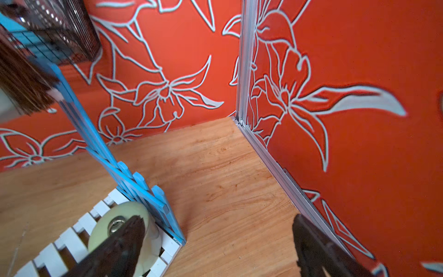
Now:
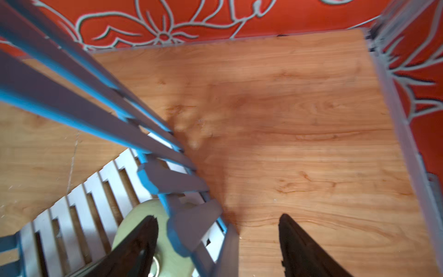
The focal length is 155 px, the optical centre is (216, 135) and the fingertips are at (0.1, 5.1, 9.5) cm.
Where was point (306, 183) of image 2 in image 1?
[221, 190]
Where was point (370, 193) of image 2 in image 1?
[254, 182]
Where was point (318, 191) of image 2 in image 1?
[229, 192]
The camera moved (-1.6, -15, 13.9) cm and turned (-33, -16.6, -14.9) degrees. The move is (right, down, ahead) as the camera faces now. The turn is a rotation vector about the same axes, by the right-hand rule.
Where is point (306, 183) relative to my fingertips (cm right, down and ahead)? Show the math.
Same point in image 1: (221, 190)
Lens distortion: small
Without the rotation = (221, 190) rotated by (33, 16.6, 14.9) degrees = (265, 104)
Parallax in y = 104 − 183 = -79 px
Pixels from centre = 104 − 135 = -31 px
Depth = (focal length × move down − pixels from centre × move ahead) ÷ parallax = (155 × (-15) − (-31) × 13.9) ÷ (-79) = (-2325 − (-430.9)) ÷ (-79) = -1894.1 ÷ (-79) = 24.0 cm
Right of the camera ≈ 14.0 cm
Down from the camera ≈ 6.9 cm
From the fingertips = (right, down, depth) − fingertips = (14.0, 6.9, 24.0) − (0.1, 5.1, 9.5) = (13.9, 1.8, 14.5) cm
If I closed now, would that point be between the fingertips? no
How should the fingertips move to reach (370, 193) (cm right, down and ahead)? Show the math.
Same point in image 1: (254, 182)
Lens distortion: small
Without the rotation = (254, 182) rotated by (33, 16.6, 14.9) degrees = (303, 106)
Parallax in y = 106 − 193 = -87 px
Pixels from centre = 106 − 135 = -29 px
Depth = (focal length × move down − pixels from centre × move ahead) ÷ parallax = (155 × (-15) − (-29) × 13.9) ÷ (-87) = (-2325 − (-403.1)) ÷ (-87) = -1921.9 ÷ (-87) = 22.1 cm
Right of the camera ≈ 22.0 cm
Down from the camera ≈ 7.8 cm
From the fingertips = (right, down, depth) − fingertips = (22.0, 7.8, 22.1) − (0.1, 5.1, 9.5) = (21.9, 2.7, 12.6) cm
If I closed now, would that point be between the fingertips? no
